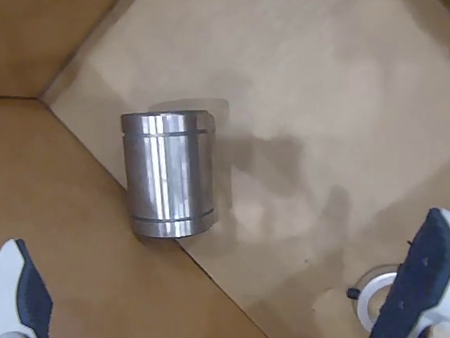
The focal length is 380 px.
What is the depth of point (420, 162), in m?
0.233
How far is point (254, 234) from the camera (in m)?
0.264
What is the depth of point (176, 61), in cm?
23.7
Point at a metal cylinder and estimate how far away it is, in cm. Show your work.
Location: (173, 173)
Edge pixels: (167, 108), (176, 240)
Apparent span = sqrt((176 - 167)^2 + (240 - 108)^2) = 132 px
True span ≈ 7.3 cm
Depth = focal length * true span / apparent span = 380 * 7.3 / 132 = 21.0 cm
